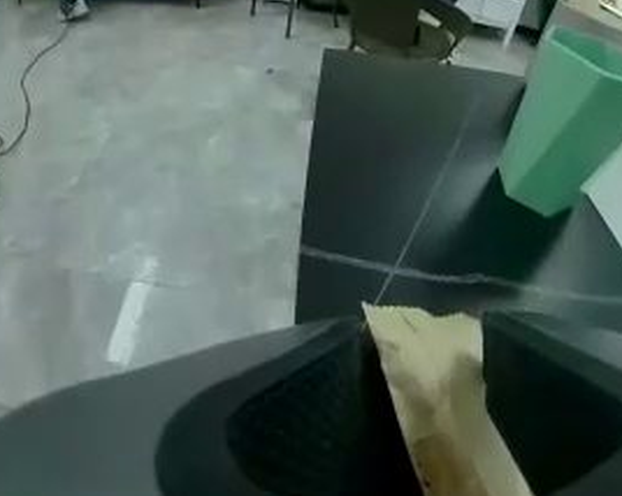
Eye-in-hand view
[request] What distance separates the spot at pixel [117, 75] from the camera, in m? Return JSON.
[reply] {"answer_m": 1.551}
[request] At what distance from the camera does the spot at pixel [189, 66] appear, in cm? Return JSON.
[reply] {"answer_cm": 163.0}
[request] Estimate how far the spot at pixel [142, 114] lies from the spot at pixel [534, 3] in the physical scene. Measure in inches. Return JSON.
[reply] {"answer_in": 114.1}
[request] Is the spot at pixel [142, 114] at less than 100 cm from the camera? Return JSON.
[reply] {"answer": false}
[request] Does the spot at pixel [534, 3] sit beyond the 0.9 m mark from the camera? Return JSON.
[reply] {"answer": true}
